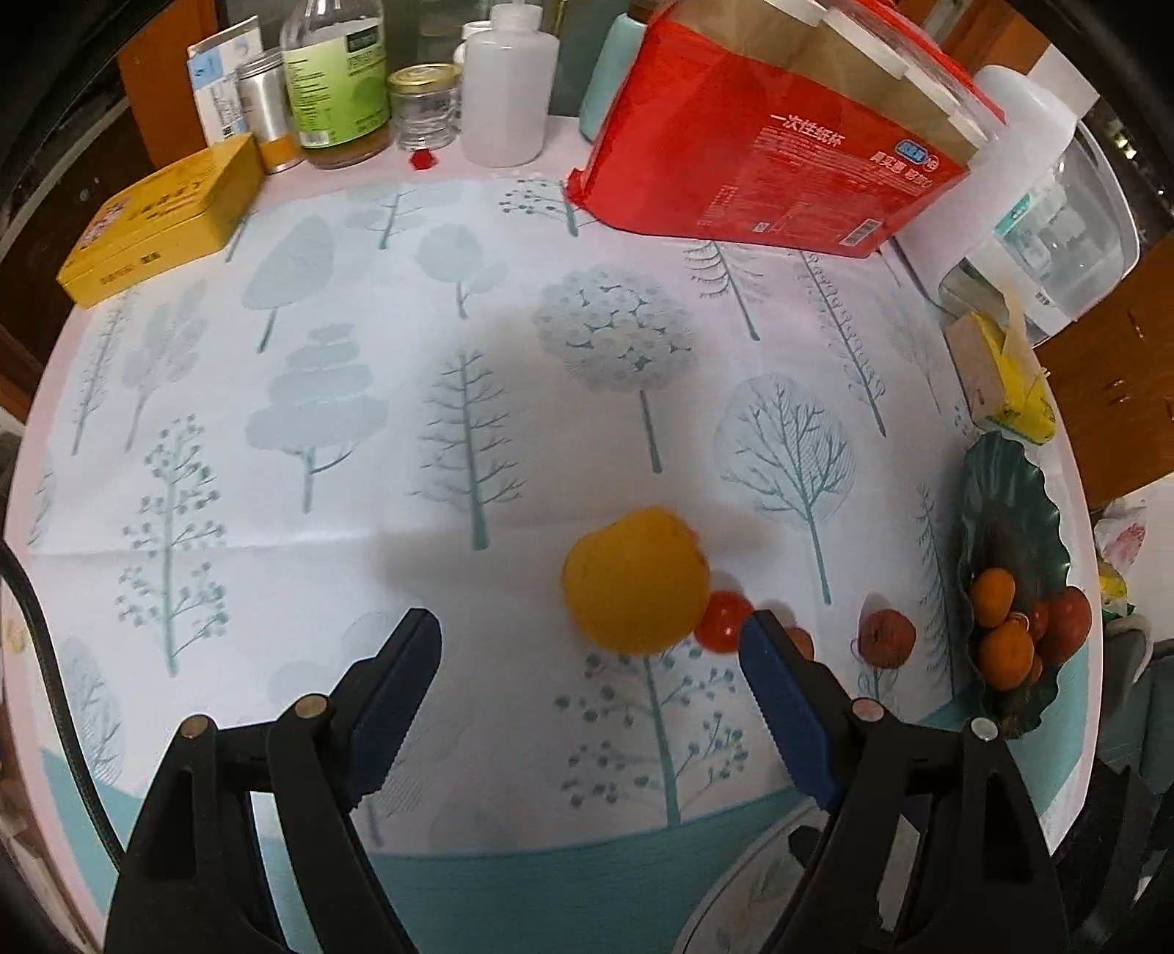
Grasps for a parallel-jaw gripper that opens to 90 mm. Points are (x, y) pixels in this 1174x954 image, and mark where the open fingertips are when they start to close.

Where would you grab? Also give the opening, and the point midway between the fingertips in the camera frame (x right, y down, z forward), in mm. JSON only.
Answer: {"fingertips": [[597, 503], [655, 680]], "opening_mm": 73, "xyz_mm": [16, 36, 168]}

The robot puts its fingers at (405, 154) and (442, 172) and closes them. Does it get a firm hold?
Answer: Yes

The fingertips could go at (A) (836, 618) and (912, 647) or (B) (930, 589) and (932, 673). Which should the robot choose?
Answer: A

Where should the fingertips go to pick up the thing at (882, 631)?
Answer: [[875, 688], [877, 591]]

